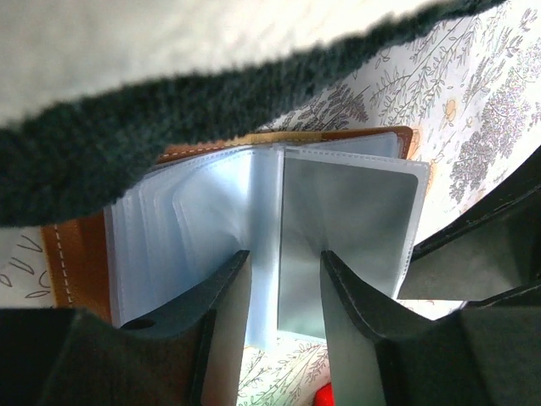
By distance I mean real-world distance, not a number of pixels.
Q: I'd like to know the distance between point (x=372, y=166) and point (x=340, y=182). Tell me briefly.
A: Somewhere around 1.2 cm.
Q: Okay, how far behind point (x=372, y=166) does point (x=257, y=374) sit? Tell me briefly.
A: Looks like 7.1 cm.
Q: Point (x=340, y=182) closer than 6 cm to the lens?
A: No.
